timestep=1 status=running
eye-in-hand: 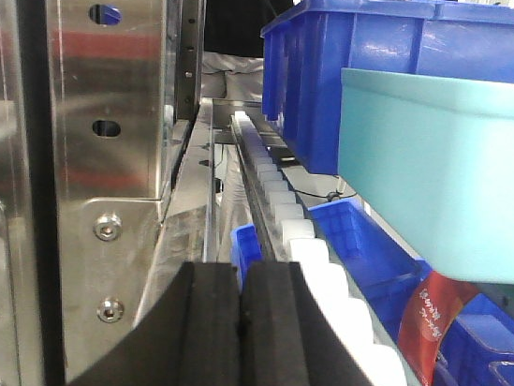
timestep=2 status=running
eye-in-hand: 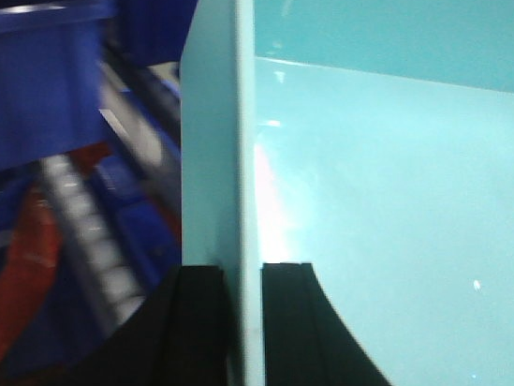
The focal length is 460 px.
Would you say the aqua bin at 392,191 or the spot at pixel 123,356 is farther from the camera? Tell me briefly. That's the aqua bin at 392,191.
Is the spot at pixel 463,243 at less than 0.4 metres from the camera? Yes.
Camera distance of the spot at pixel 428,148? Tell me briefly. 0.243 metres.
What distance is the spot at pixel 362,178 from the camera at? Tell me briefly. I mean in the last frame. The camera is 0.225 metres from the spot at pixel 362,178.
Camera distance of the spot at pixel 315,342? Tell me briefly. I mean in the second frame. Estimated at 0.083 metres.
